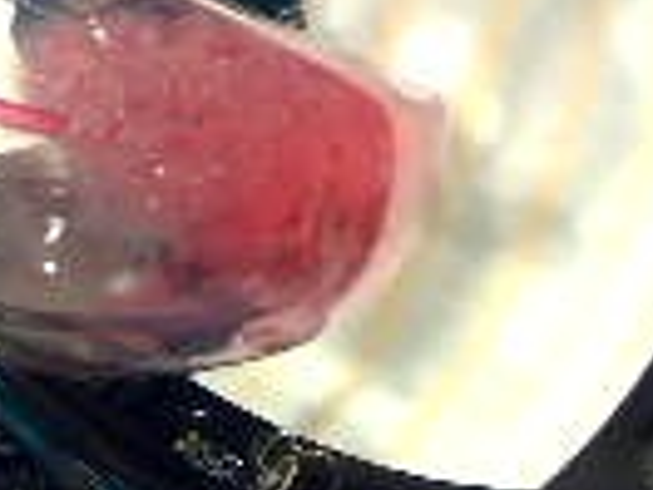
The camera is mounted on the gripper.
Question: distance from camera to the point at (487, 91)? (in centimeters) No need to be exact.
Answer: 21 cm.

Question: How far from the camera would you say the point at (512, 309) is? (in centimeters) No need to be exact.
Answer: 26 cm.

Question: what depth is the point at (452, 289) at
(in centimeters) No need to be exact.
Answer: 26 cm.

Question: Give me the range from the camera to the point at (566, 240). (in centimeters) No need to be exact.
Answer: 24 cm.

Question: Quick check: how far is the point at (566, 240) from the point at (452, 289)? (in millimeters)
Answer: 80 mm.

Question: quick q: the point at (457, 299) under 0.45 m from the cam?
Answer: Yes.

